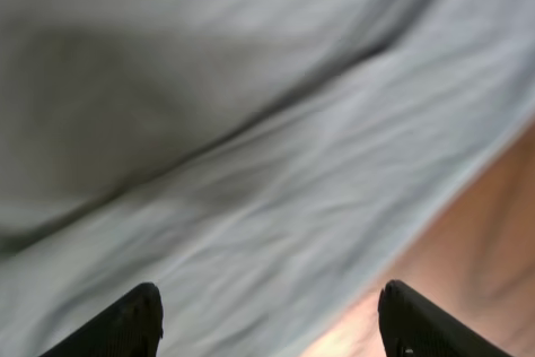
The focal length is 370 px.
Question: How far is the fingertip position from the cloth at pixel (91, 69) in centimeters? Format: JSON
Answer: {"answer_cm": 15.4}

